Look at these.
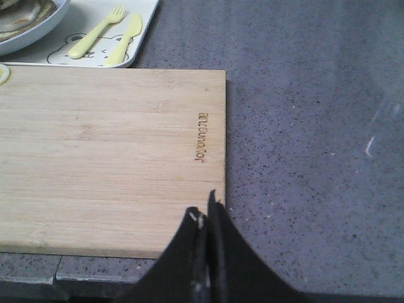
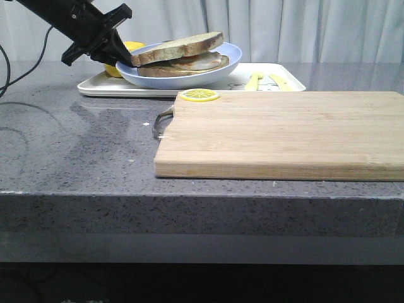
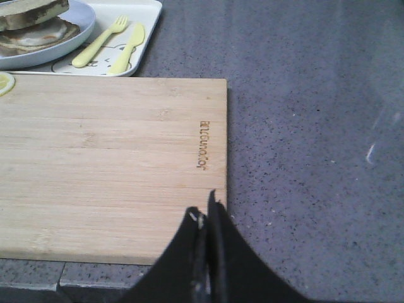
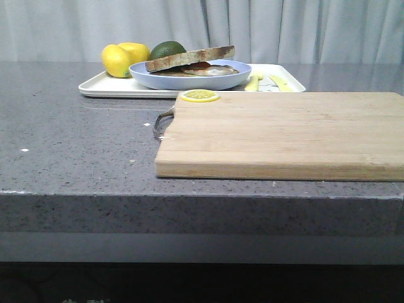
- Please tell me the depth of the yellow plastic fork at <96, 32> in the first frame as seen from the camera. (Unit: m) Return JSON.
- {"answer_m": 0.477}
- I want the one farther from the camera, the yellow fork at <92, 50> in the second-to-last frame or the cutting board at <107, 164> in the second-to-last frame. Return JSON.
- {"answer": "yellow fork"}
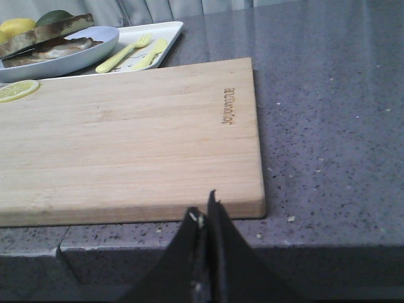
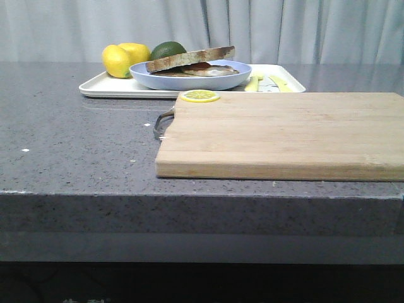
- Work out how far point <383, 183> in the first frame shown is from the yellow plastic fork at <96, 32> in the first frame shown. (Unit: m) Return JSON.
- {"answer_m": 0.430}
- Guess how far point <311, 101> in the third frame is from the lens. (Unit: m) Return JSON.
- {"answer_m": 0.392}
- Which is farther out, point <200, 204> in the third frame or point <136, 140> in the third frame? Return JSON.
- {"answer": "point <136, 140> in the third frame"}
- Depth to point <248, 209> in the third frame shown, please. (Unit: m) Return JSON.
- {"answer_m": 0.280}
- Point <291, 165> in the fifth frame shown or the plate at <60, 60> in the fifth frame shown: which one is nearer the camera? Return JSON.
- {"answer": "point <291, 165> in the fifth frame shown"}
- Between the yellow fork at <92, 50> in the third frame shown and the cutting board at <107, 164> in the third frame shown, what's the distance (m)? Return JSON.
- {"answer_m": 0.244}
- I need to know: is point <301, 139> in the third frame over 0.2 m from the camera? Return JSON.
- {"answer": true}
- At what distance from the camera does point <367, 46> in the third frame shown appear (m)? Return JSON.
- {"answer_m": 0.489}
